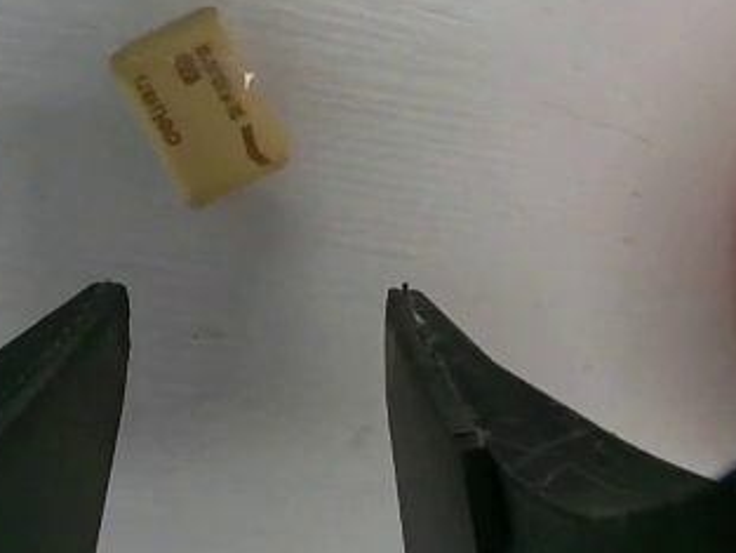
Camera-to-surface at (x=363, y=107) range? Give it in inches. Leave out the unit.
Answer:
7.3
Camera-to-surface at (x=19, y=118) range? Give it in inches. Leave out the unit.
Answer:
6.9
Camera-to-surface at (x=614, y=154) range? Give it in inches. Leave out the unit.
Answer:
8.0
Camera-to-surface at (x=457, y=52) range? Give it in inches. Leave out the unit.
Answer:
7.3
Camera-to-surface at (x=266, y=384) range? Give it in inches. Leave out the unit.
Answer:
8.5
